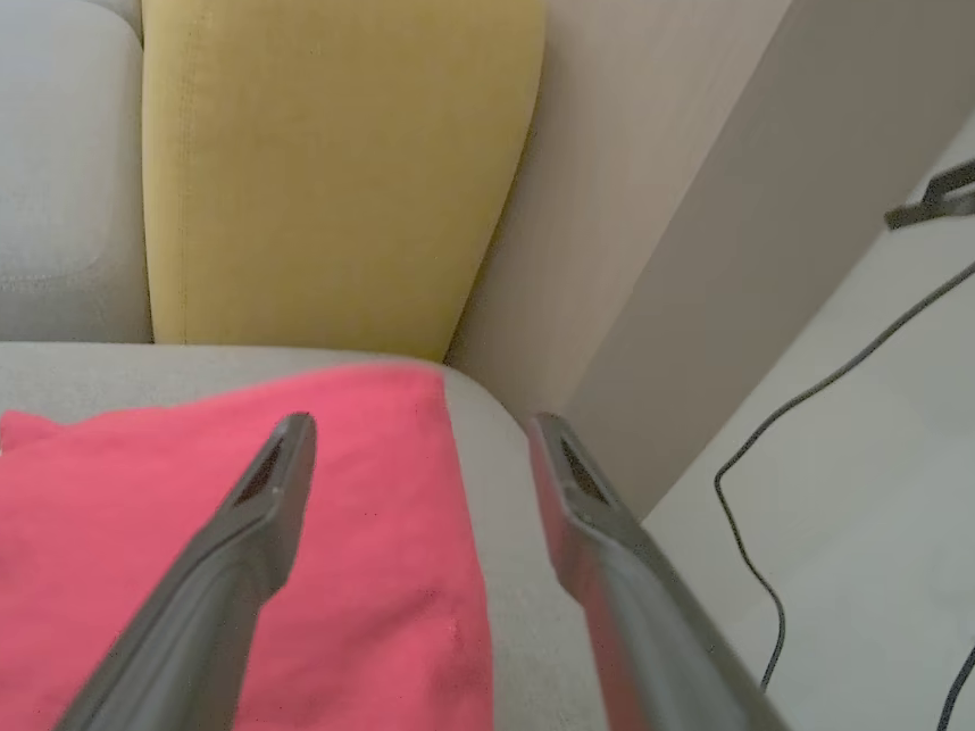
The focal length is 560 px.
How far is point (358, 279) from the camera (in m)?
0.517
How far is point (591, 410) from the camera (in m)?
0.511
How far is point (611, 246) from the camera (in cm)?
41.8
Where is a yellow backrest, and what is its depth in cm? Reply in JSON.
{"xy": [341, 67], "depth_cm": 39.5}
